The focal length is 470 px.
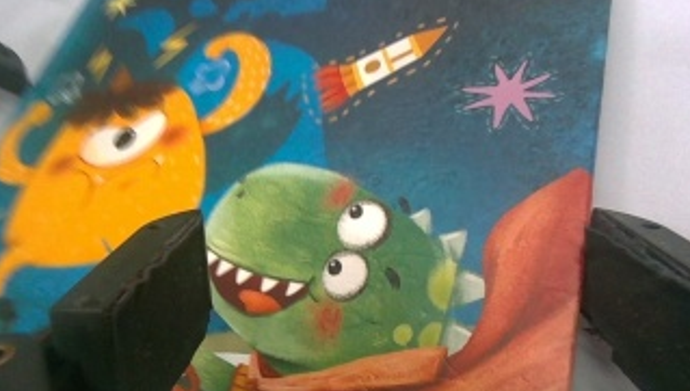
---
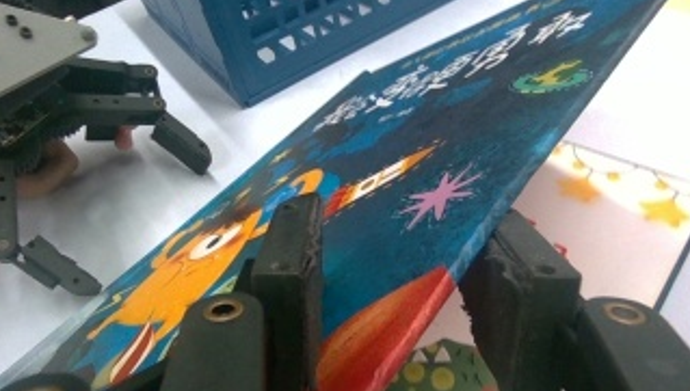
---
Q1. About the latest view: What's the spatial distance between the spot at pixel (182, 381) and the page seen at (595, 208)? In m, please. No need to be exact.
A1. 0.22 m

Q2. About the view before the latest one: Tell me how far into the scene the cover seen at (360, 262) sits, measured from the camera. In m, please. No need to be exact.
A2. 0.10 m

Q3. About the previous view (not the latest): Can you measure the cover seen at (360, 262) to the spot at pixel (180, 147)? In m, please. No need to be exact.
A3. 0.08 m

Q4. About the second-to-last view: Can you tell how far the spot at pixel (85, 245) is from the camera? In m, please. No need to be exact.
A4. 0.14 m

